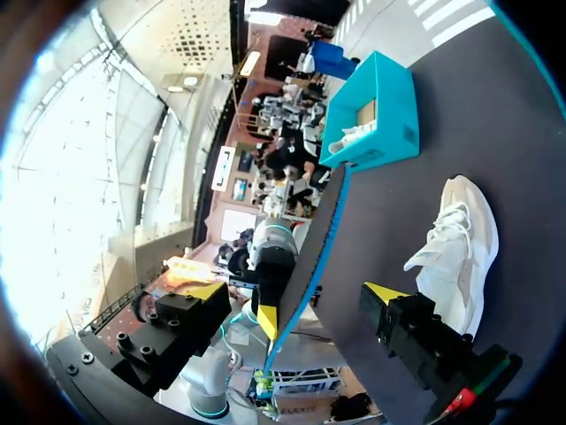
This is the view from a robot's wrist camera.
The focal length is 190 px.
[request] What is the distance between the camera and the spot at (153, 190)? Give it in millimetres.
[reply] Its depth is about 4643 mm.
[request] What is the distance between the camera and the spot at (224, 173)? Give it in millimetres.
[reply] Its depth is about 6457 mm.
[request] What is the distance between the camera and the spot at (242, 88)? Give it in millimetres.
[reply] Its depth is about 5450 mm.
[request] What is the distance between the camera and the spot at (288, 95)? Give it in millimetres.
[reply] Its depth is about 3918 mm.
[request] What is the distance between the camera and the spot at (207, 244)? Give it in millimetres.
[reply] Its depth is about 6470 mm.
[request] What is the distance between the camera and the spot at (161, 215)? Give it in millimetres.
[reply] Its depth is about 5133 mm.
